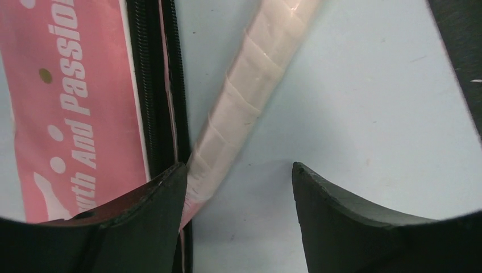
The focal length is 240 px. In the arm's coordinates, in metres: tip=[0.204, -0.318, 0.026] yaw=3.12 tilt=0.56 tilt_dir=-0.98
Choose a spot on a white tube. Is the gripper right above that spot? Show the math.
White tube: at (277, 29)
Going straight down, the gripper lands at: (248, 153)
Offset right in the picture ≈ 0.018 m
Offset up in the picture ≈ 0.076 m
Picture right, in the arm's axes = (cos(yaw), sin(yaw)) = (cos(3.12), sin(3.12)) = (-1.000, 0.022)
Picture up, in the arm's axes = (-sin(yaw), cos(yaw)) = (-0.022, -1.000)
Move = offset right × picture right + offset up × picture up = 0.018 × (-1.000, 0.022) + 0.076 × (-0.022, -1.000) = (-0.020, -0.076) m
Goal = tip + move = (0.204, -0.318) + (-0.020, -0.076) = (0.184, -0.394) m
Length of the move = √((-0.020)² + (-0.076)²) = 0.079 m
Lined up (within 0.02 m)? 0.079 ≥ 0.02, so no
